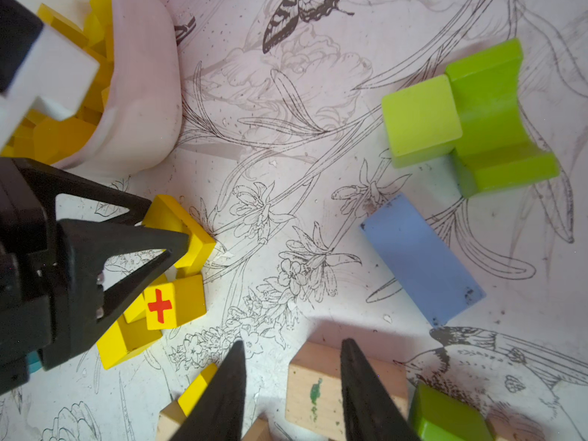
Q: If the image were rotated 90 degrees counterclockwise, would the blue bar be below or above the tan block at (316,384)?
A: above
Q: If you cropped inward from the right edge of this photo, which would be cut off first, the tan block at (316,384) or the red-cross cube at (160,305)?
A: the tan block
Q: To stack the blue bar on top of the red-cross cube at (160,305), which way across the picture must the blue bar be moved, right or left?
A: left
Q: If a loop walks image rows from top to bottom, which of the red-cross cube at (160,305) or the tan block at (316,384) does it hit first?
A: the red-cross cube
